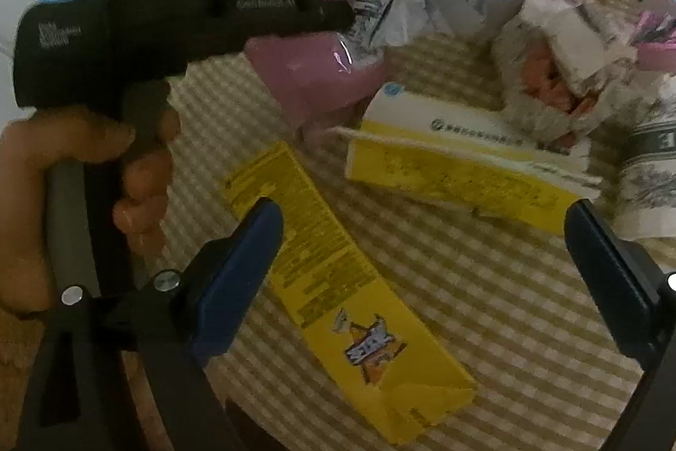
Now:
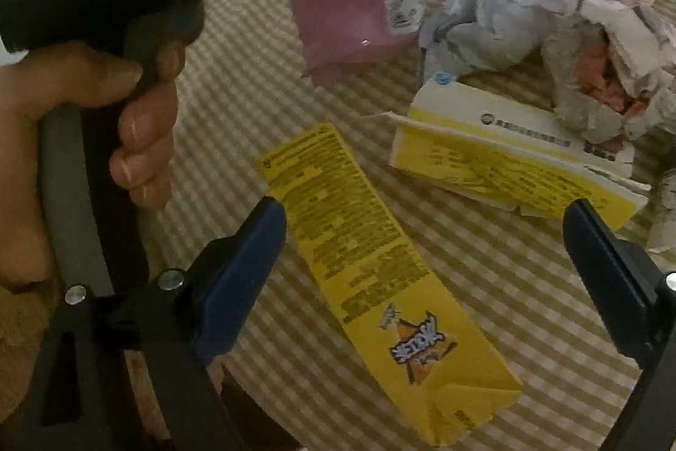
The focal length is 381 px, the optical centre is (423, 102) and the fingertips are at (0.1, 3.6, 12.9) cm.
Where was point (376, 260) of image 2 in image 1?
[327, 268]
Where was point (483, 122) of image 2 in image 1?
[433, 128]
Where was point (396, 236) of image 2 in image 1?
[344, 244]
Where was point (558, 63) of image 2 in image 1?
[505, 64]
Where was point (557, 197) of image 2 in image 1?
[507, 196]
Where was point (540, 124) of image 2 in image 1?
[491, 125]
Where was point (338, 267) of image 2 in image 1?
[293, 277]
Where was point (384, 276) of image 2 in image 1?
[334, 282]
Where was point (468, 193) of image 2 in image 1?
[424, 199]
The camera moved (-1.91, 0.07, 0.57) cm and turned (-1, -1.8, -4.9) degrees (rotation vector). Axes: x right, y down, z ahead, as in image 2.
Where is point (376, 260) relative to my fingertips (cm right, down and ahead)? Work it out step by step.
Same point in image 1: (327, 268)
Lens distortion: too large to triangulate
Depth ≈ 11.7 cm
Right of the camera ≈ -1.5 cm
Down from the camera ≈ 5.2 cm
From the fingertips = (right, down, depth) - fingertips = (-1.5, 5.2, 11.7) - (0.1, 3.6, 12.9) = (-1.6, 1.6, -1.2) cm
Between the fingers? maybe
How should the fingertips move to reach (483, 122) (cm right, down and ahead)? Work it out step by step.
Same point in image 1: (433, 128)
Lens distortion: small
Corrected for the turn = (433, 128) rotated by (1, 1.8, 4.9) degrees = (443, 123)
Shift in x = 443 - 483 = -40 px
Pixels from centre = 443 - 423 = 20 px
Depth = (focal length · move right - pixels from centre · move ahead) / shift = (381 · (-1.91) - 20 · 0.57) / (-40) = (-727.71 - 11.4) / (-40) = -739.11 / (-40) = 18.5 cm
Right of the camera = (x - centre x) · depth / focal length = (483 - 423) · 18.5 / 381 = 2.9 cm
Down from the camera = (y - centre y) · depth / focal length = (122 - 102) · 18.5 / 381 = 1.0 cm
From the fingertips = (right, down, depth) - fingertips = (2.9, 1.0, 18.5) - (0.1, 3.6, 12.9) = (2.8, -2.6, 5.6) cm
Between the fingers? no
